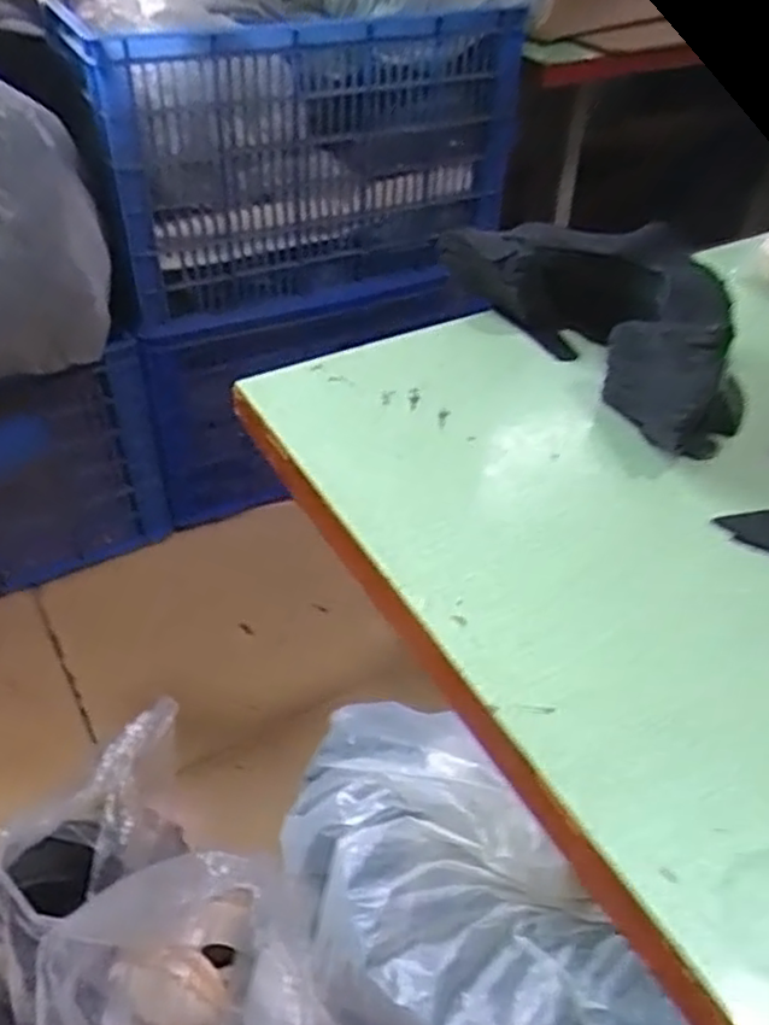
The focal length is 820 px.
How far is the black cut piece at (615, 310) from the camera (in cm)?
59.8
